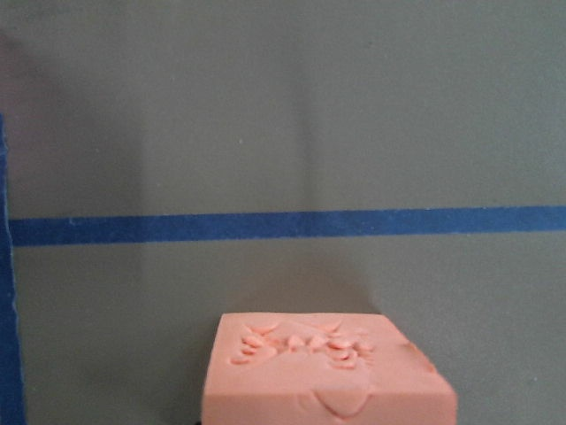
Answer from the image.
Query: Using depth, how far is pixel column 417, row 128 from pixel column 335, row 239?
(A) 87 mm
(B) 52 mm
Result: B
Query: From the camera, how far is pixel column 335, row 239?
(A) 225 mm
(B) 156 mm
Result: B
Query: Tell me the distance between the camera and pixel column 157, row 264.
(A) 151 mm
(B) 91 mm
(C) 55 mm
Result: A
Query: What's the depth to pixel column 527, row 20?
(A) 440 mm
(B) 261 mm
(C) 154 mm
(D) 745 mm
Result: C
Query: How far is pixel column 149, row 168 from where the picture was taken?
(A) 89 mm
(B) 410 mm
(C) 148 mm
(D) 246 mm
Result: C
Query: Can you estimate how far pixel column 134, row 102 is from pixel column 157, row 264?
(A) 163 mm
(B) 59 mm
(C) 35 mm
(D) 98 mm
Result: B
